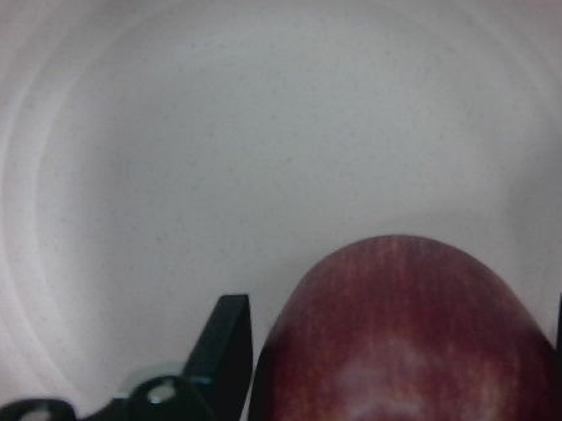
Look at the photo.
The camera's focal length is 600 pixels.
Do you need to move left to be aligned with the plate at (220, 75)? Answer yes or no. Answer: yes
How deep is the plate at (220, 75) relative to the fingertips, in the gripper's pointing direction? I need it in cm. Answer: 0.7 centimeters
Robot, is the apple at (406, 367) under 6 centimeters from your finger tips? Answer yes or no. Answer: yes
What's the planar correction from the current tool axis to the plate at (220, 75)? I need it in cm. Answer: left by 4.8 centimeters and up by 6.3 centimeters
